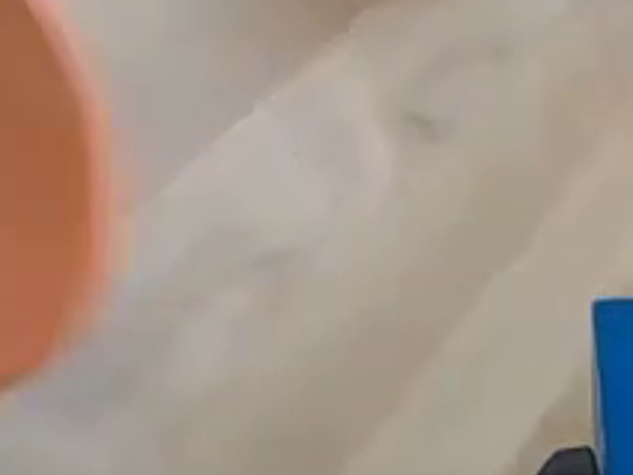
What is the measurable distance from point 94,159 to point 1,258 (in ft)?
0.105

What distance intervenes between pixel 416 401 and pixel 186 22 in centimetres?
13.3

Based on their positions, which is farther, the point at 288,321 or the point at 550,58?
the point at 550,58

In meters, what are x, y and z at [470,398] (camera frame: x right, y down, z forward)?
(0.051, 0.053, 0.317)

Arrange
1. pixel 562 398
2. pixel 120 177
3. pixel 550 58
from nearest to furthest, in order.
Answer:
pixel 120 177, pixel 562 398, pixel 550 58

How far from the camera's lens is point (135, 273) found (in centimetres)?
28.1

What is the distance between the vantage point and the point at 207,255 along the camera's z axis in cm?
29.1

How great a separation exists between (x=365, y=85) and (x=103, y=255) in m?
0.188

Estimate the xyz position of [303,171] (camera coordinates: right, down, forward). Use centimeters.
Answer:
(-0.3, -2.0, 31.2)

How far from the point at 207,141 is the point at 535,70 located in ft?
0.446

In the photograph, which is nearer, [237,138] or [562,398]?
[237,138]

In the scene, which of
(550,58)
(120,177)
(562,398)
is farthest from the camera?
(550,58)

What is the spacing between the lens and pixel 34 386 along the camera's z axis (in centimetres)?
26.2

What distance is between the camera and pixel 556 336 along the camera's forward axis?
340 millimetres

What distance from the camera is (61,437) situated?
0.857 ft

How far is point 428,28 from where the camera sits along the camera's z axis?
348 mm

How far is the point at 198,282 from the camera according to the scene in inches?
11.32

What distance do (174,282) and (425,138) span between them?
4.02 inches

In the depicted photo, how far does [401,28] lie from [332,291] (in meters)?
0.099

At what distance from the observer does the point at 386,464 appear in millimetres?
298

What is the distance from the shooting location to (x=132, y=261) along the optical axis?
281mm

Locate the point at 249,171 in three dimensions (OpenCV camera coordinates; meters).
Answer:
(-0.018, -0.019, 0.304)
